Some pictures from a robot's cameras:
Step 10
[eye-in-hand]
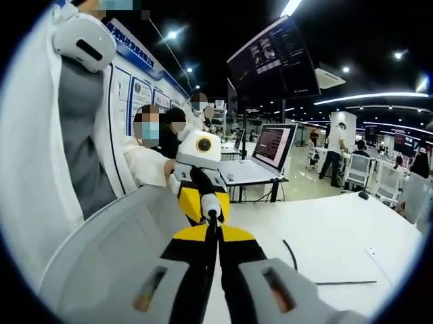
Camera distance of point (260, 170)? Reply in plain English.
Point (260, 170) sits 695 mm from the camera.

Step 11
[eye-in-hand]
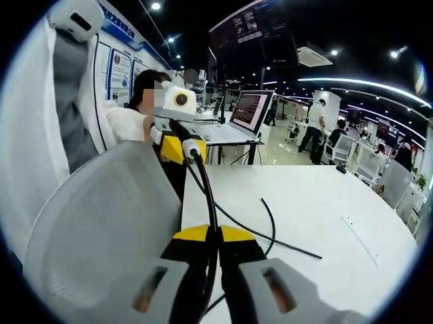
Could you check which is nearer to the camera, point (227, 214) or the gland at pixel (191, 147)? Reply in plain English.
Of point (227, 214) and the gland at pixel (191, 147), the one in front from the camera's view is the gland at pixel (191, 147).

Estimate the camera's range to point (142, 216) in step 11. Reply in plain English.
The depth of point (142, 216) in step 11 is 263 mm.

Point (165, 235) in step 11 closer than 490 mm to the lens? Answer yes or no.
Yes.

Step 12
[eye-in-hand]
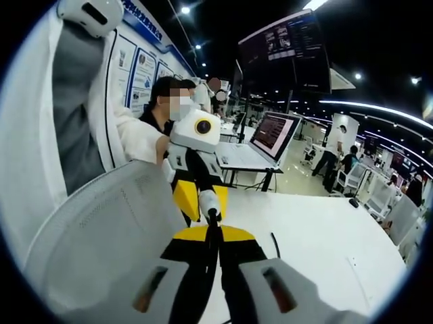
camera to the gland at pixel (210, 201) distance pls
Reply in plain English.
The distance from the camera to the gland at pixel (210, 201) is 140 mm.

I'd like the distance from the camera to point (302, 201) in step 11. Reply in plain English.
Point (302, 201) in step 11 has a depth from the camera of 468 mm.

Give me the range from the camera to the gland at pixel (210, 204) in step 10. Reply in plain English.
The gland at pixel (210, 204) in step 10 is at a depth of 156 mm.

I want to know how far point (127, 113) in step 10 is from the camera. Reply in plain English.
Point (127, 113) in step 10 lies at roughly 1536 mm from the camera.

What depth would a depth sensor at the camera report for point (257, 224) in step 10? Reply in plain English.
The depth of point (257, 224) in step 10 is 494 mm.

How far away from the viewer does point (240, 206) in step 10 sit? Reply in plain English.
In camera coordinates, point (240, 206) in step 10 has a depth of 635 mm.

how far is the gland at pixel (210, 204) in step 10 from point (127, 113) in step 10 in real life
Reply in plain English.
From point (127, 113) in step 10 to the gland at pixel (210, 204) in step 10 it is 1952 mm.

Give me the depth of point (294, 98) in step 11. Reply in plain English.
The camera depth at point (294, 98) in step 11 is 4559 mm.

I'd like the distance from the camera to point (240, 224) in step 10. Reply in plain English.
Relative to the camera, point (240, 224) in step 10 sits at a depth of 498 mm.

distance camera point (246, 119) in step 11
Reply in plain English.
Point (246, 119) in step 11 is at a depth of 730 mm.

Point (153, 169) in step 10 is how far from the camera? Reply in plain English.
Point (153, 169) in step 10 sits 296 mm from the camera.

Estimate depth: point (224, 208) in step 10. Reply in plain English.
Point (224, 208) in step 10 sits 182 mm from the camera.

